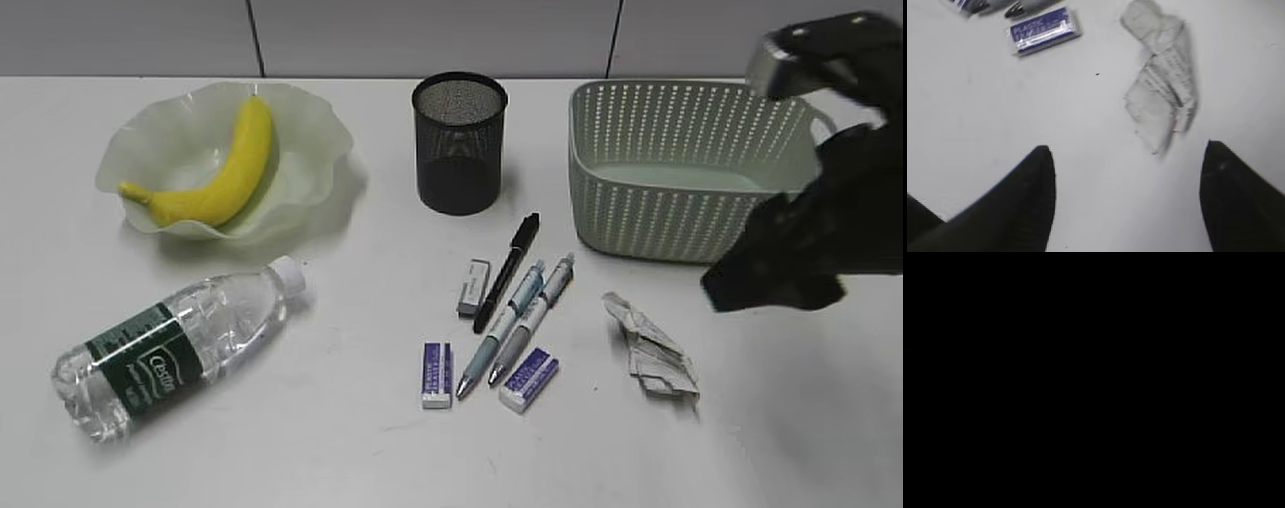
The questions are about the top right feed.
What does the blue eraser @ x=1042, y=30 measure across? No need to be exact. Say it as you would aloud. twenty-one millimetres
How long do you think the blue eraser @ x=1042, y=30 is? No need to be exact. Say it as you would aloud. forty-eight millimetres
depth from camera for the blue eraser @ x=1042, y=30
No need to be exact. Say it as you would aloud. two hundred fifty-one millimetres
